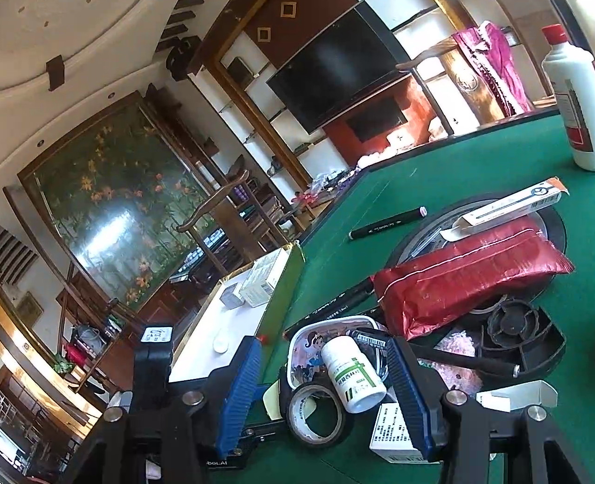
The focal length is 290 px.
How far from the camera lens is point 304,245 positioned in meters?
0.650

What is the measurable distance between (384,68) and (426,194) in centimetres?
189.4

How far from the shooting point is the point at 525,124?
1.364 ft

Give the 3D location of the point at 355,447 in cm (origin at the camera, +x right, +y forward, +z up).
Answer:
(4.2, 18.1, -16.1)

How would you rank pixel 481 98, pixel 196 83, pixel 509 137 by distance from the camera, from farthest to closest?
1. pixel 196 83
2. pixel 481 98
3. pixel 509 137

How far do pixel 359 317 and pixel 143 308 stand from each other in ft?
10.002

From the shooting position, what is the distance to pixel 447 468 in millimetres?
44

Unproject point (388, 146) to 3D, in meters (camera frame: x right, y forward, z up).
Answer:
(0.790, 2.381, 0.865)

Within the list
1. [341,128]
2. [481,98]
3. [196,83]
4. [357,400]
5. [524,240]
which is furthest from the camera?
[196,83]

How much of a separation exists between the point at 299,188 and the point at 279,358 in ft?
9.883

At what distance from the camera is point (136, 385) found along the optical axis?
0.544ft

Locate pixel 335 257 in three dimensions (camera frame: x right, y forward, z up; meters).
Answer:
(0.066, 0.493, -0.027)

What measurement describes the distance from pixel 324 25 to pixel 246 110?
130.8 cm

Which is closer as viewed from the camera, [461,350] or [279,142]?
[461,350]

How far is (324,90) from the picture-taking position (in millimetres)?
2262

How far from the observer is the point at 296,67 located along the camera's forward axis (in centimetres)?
222.4

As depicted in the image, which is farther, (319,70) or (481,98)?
(319,70)

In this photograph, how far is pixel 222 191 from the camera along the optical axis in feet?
4.464

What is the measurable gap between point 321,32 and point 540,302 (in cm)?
243.0

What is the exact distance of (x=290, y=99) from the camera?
8.180ft

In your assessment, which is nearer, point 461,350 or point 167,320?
point 461,350

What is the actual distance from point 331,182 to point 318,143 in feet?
1.430

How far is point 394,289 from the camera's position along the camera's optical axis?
227 millimetres
